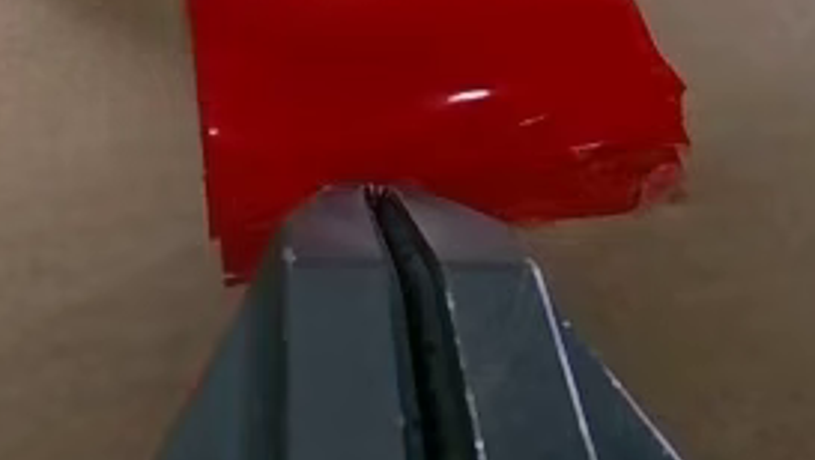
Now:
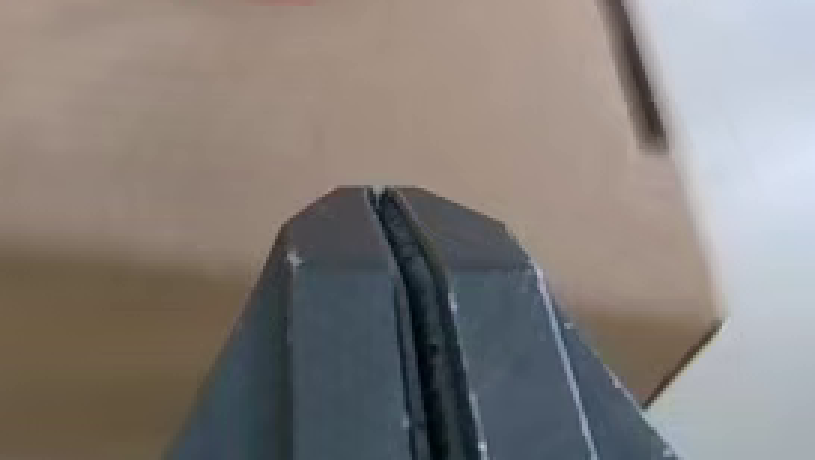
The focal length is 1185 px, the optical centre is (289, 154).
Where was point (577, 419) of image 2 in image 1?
on the gripper
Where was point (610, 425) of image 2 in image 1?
on the gripper
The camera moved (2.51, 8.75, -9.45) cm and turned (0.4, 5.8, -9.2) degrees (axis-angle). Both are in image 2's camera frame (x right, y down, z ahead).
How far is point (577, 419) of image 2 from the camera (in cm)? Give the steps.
Match in image 1: it moves with the camera, so can't triangulate
Depth by eye ≈ 6.5 cm
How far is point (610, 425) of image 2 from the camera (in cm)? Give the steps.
Match in image 1: it moves with the camera, so can't triangulate
Depth by eye ≈ 6.5 cm
